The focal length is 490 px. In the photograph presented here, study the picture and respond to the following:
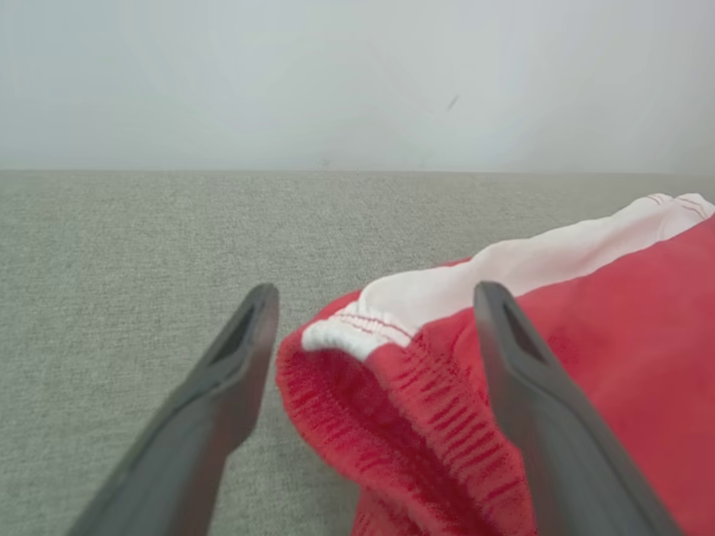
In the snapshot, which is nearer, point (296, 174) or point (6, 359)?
point (6, 359)

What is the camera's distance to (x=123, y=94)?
1.404 ft

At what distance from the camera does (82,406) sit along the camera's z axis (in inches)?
6.24

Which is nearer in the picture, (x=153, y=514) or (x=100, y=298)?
(x=153, y=514)

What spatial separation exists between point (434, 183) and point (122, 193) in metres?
0.200

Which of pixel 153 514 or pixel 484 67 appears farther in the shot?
pixel 484 67

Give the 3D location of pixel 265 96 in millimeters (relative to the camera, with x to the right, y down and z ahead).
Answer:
(-85, -160, 458)

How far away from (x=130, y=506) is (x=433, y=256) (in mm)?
215

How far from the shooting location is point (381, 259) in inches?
9.85

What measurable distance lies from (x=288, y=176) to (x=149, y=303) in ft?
0.492

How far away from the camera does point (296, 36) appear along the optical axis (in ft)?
1.424

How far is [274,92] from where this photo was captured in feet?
1.501

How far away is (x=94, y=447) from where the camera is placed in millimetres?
148

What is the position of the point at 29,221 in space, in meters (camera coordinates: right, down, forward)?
(-0.158, -0.022, 0.236)

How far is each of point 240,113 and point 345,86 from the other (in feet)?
0.338

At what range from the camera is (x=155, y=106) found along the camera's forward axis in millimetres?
440

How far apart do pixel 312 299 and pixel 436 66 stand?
1.151ft

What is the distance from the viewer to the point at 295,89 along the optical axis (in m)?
0.461

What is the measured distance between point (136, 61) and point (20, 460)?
1.214ft

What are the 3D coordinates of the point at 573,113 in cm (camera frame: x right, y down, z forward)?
(24.5, -17.6, 54.5)

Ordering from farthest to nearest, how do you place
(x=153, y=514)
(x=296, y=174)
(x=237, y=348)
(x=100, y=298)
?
1. (x=296, y=174)
2. (x=100, y=298)
3. (x=237, y=348)
4. (x=153, y=514)

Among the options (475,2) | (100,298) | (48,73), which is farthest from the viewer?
(475,2)

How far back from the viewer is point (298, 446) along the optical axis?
159 mm
